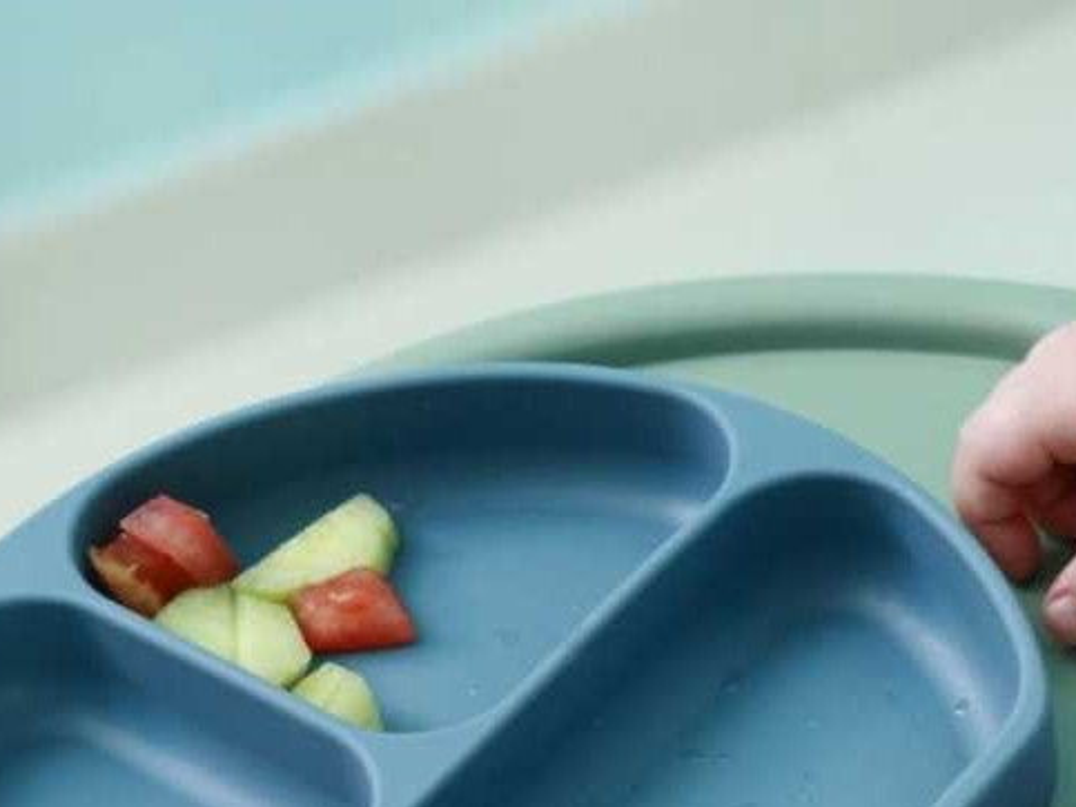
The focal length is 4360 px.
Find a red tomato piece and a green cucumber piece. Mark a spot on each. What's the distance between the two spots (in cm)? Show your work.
Red tomato piece: pixel (353, 614), depth ≈ 75.2 cm
Green cucumber piece: pixel (326, 551), depth ≈ 76.2 cm
Difference in the image plane ≈ 1.3 cm
Depth difference = 76.2 - 75.2 = 1.0 cm
Total distance = sqrt(difference in the image plane^2 + depth difference^2) = sqrt(1.3^2 + 1.0^2) = 1.6 cm
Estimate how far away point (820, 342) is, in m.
0.83
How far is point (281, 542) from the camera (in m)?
0.77
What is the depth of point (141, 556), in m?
0.75
